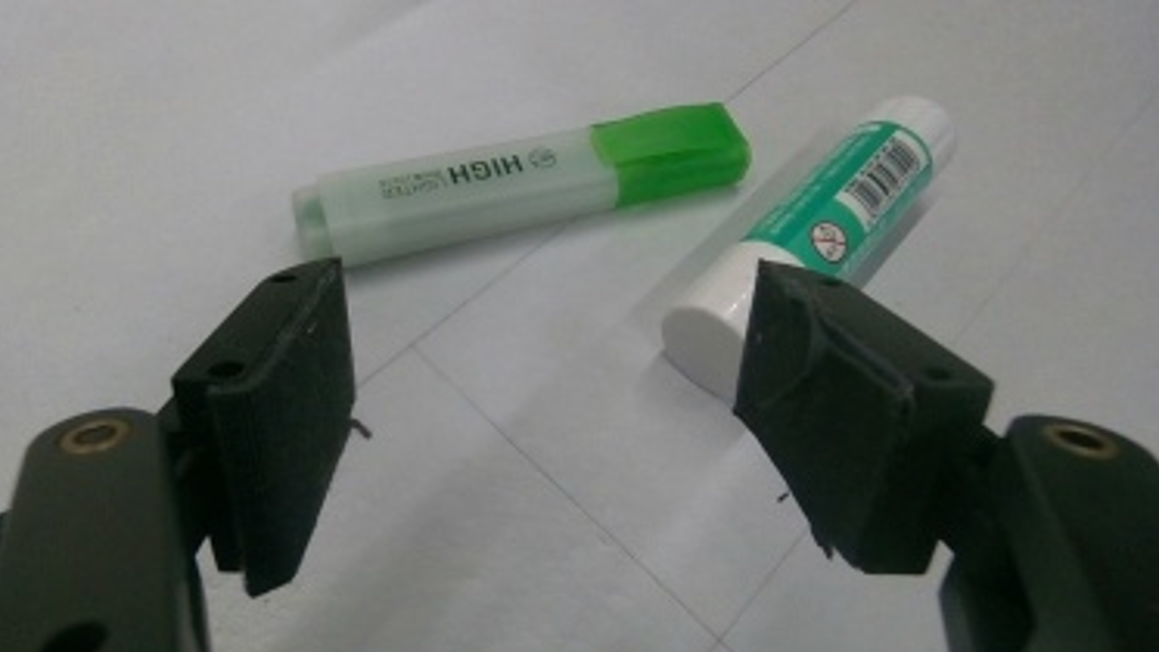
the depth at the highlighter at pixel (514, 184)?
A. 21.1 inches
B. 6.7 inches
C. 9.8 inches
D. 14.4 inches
B
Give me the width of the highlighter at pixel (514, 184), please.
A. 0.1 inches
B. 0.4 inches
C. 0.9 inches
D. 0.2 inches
C
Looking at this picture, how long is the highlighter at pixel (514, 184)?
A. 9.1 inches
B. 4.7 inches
B
